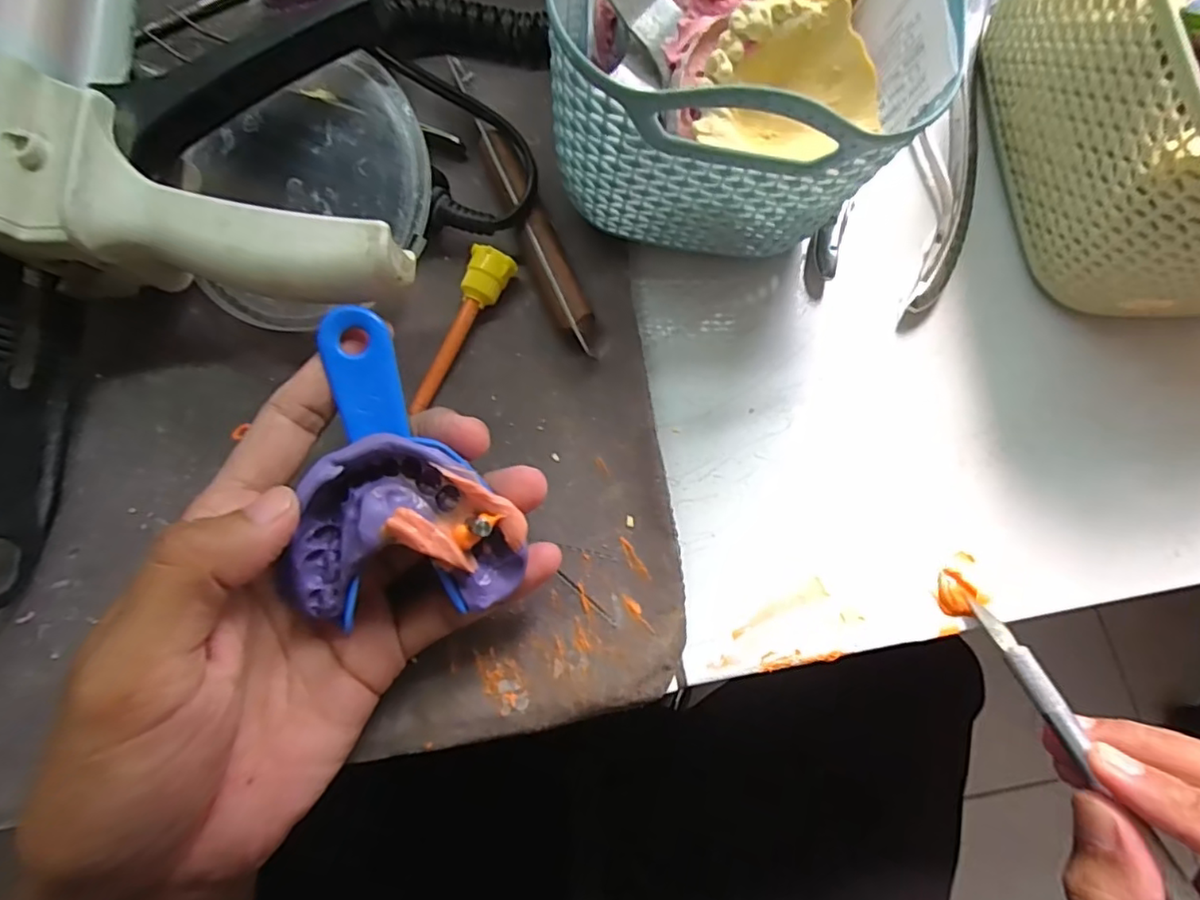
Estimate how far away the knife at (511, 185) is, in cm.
23.3
